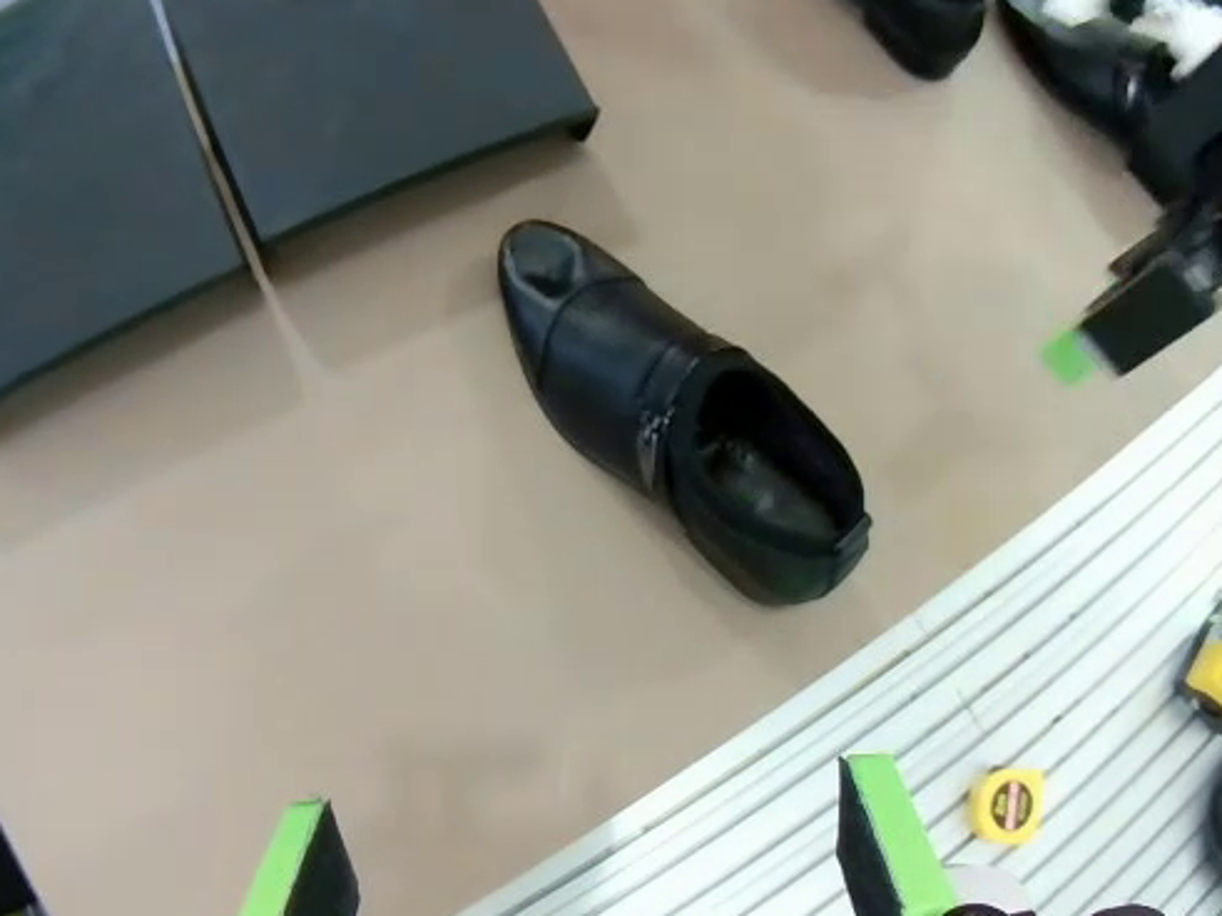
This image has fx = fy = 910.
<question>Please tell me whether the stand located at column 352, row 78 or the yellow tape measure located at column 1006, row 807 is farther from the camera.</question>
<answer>The yellow tape measure, by depth.</answer>
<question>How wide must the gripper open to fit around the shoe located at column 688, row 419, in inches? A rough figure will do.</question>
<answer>4 in, roughly.</answer>
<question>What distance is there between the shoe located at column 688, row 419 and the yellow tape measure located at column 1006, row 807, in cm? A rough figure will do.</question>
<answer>Estimated: 42 cm.</answer>
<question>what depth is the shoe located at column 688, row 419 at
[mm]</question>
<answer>Its depth is about 444 mm.</answer>
